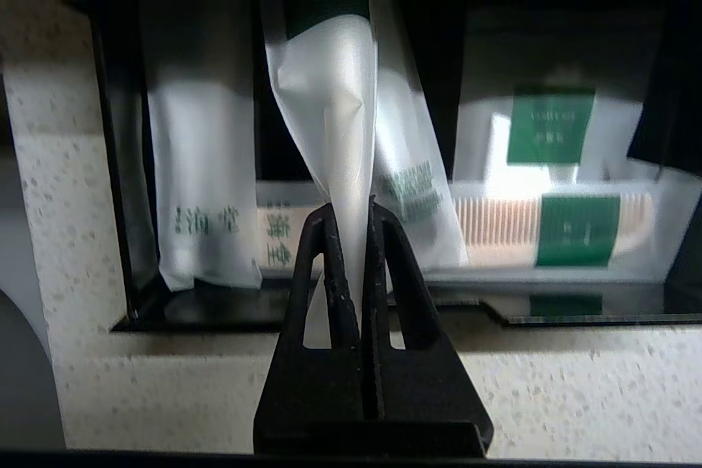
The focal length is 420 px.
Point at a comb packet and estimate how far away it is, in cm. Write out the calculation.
Position in the image: (555, 223)
Edges: (460, 221), (689, 221)
Span in the image = 689 - 460 = 229 px
True span: about 8.2 cm
Depth = focal length * true span / span in the image = 420 * 8.2 / 229 = 15.0 cm
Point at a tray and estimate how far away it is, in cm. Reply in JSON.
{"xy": [272, 305], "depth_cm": 14.9}
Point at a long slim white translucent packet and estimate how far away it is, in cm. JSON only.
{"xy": [331, 110], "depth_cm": 11.6}
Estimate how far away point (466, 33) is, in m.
0.148
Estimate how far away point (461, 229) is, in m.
0.160
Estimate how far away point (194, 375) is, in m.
0.203
